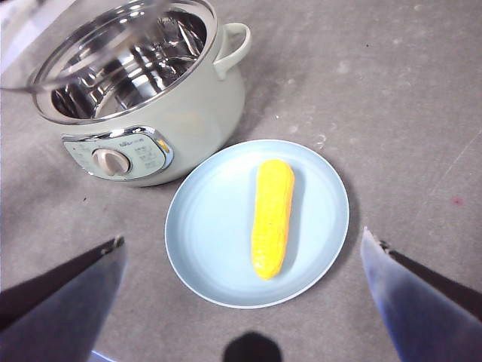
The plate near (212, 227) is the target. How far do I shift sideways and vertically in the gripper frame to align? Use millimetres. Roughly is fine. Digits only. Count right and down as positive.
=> -40, 119
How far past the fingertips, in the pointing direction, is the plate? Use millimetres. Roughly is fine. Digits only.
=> 227
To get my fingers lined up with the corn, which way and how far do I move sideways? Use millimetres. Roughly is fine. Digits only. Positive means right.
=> 26
